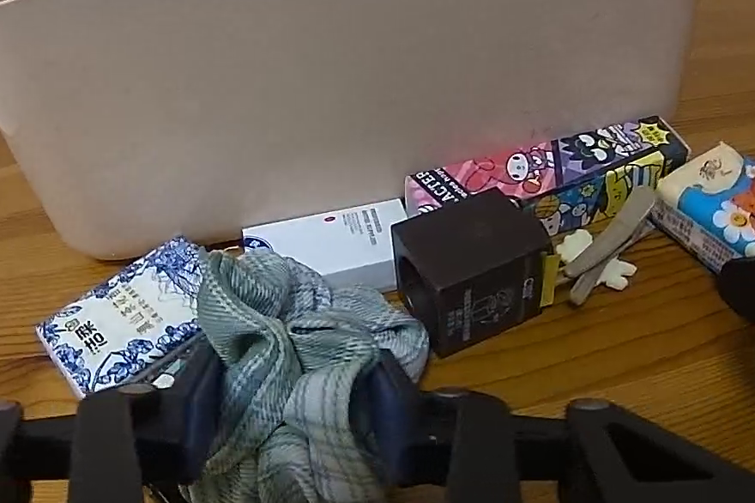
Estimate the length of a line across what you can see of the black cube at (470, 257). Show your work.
True size ≈ 4.4 cm
Edge pixels: (448, 203), (502, 332)
Apparent size = √((502 - 448)² + (332 - 203)²) = 140 px
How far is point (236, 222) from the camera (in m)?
0.23
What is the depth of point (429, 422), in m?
0.10
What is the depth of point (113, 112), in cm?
19.6
